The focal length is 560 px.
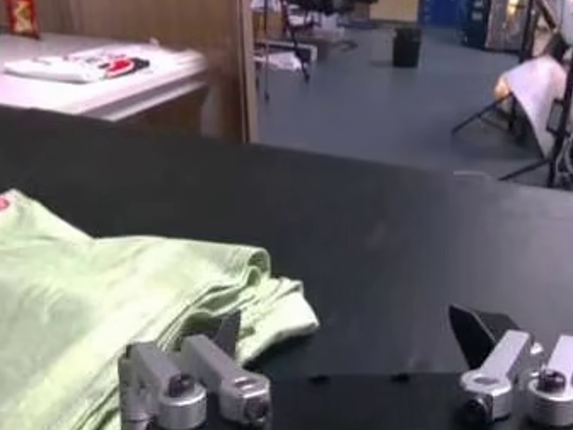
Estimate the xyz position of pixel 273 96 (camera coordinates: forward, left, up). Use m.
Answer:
(4.021, 0.087, 0.856)

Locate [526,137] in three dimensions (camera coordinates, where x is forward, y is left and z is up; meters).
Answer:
(3.254, -1.437, 0.465)

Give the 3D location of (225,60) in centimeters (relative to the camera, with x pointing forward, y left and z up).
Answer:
(130.5, 14.0, 36.1)

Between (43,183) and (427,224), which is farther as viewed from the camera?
(43,183)

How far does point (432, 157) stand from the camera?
115.28 inches

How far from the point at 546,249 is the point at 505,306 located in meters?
0.102

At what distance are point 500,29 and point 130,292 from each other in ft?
20.488

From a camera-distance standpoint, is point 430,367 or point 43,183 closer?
point 430,367

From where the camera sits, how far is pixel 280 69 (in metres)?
4.767

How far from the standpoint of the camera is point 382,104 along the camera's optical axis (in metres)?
3.871

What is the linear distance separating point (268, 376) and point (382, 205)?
9.86 inches

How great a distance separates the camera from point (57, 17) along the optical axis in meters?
1.612

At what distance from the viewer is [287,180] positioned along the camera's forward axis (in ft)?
1.967

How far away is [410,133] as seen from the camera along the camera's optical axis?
3.290 metres

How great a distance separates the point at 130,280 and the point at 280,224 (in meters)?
0.213

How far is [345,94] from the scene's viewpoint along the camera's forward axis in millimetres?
4101

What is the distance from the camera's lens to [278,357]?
354 millimetres

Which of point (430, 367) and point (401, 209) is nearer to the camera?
point (430, 367)

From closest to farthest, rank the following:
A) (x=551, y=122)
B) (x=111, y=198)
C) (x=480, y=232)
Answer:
1. (x=480, y=232)
2. (x=111, y=198)
3. (x=551, y=122)

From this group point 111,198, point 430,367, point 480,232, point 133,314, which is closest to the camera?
point 133,314

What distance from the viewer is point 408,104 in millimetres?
3874

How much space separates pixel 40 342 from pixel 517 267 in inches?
13.66

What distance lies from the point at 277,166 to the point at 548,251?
0.985 feet
